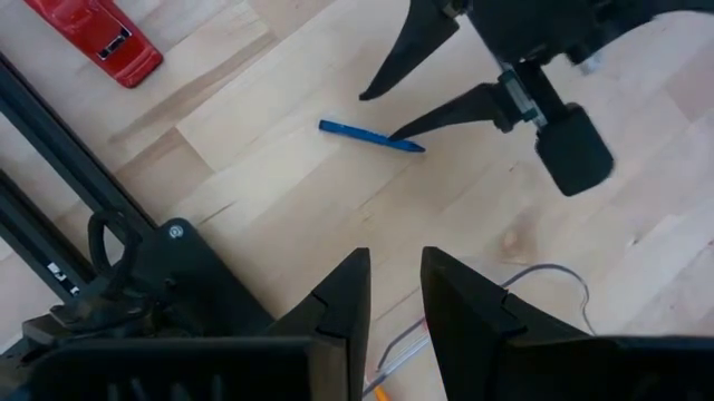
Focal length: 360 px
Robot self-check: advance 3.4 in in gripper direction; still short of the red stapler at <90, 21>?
yep
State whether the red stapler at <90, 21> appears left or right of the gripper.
left
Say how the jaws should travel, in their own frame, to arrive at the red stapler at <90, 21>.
7.2 in to the left / 3.4 in up / 6.2 in forward
